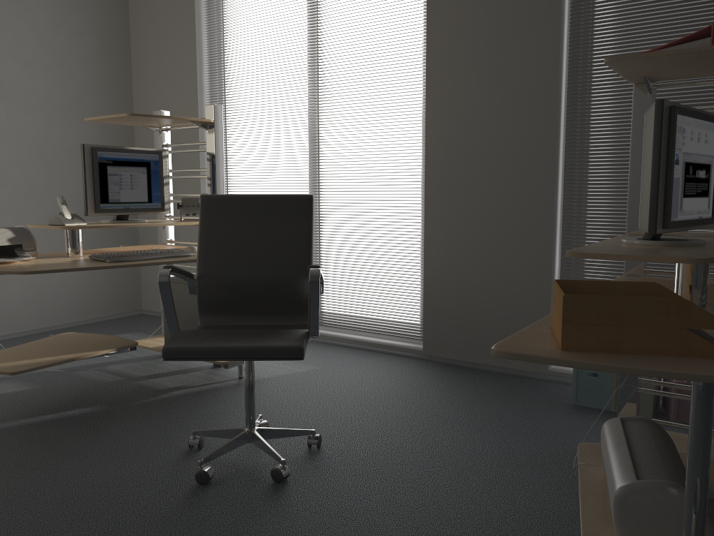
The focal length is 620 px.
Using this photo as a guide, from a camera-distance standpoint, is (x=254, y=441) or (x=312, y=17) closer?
(x=254, y=441)

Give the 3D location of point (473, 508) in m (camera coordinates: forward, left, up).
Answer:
(2.08, -0.39, -0.81)

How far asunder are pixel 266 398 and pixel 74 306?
2.54 meters

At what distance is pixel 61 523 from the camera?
1984mm

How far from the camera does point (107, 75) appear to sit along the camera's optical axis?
16.6ft

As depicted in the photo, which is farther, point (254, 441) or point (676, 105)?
point (254, 441)

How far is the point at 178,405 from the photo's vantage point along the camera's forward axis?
309 cm

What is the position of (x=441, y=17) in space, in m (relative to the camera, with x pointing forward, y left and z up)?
(3.65, -0.50, 1.48)

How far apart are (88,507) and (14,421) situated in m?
1.04

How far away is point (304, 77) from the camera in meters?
4.48

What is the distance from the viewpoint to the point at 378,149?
4.20 m

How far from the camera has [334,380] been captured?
351cm

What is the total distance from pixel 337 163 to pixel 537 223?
1.56 metres

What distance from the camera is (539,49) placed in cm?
336

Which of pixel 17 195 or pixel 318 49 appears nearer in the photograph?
pixel 318 49

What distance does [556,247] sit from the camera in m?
3.49

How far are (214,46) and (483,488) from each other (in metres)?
3.93

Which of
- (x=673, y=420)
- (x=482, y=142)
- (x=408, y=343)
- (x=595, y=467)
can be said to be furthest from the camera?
(x=408, y=343)

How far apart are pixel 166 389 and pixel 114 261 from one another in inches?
32.9

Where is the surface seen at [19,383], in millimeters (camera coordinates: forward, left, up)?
(3452, 1886, -644)

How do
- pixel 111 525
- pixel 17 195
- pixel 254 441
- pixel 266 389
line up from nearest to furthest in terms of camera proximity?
pixel 111 525
pixel 254 441
pixel 266 389
pixel 17 195

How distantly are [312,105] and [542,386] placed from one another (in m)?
2.49

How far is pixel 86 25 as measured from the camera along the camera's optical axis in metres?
4.88
